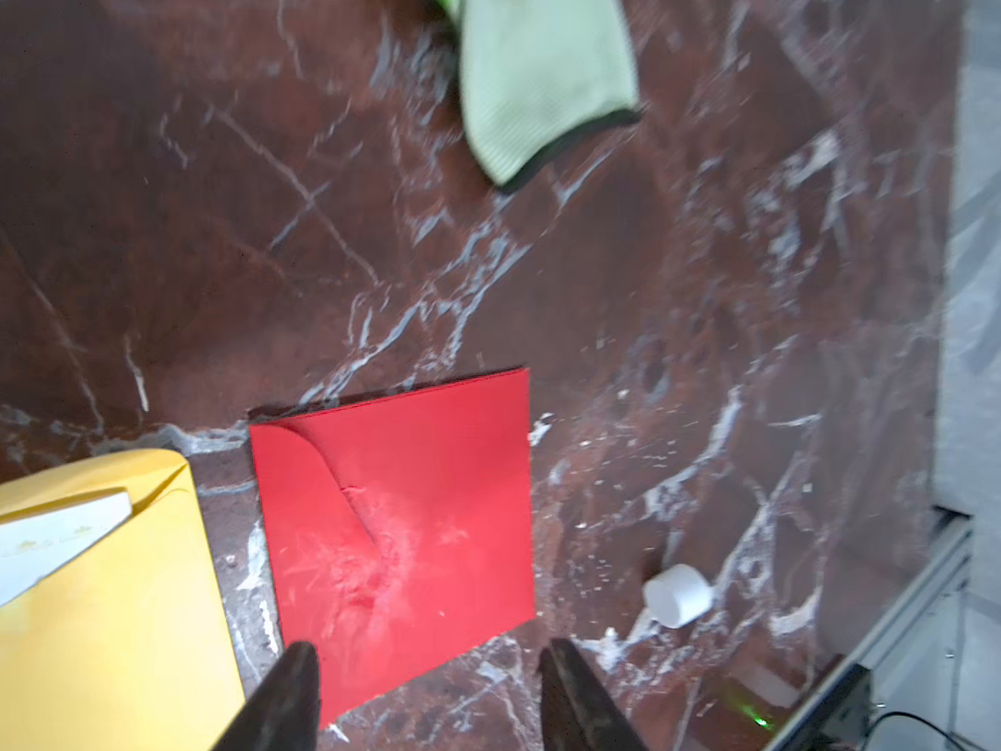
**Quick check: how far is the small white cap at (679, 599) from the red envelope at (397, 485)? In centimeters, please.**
~16.4 cm.

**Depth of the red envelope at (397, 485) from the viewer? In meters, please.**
~0.178 m.

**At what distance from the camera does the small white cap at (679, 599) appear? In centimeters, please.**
~24.2 cm.

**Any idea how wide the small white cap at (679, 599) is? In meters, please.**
~0.032 m.

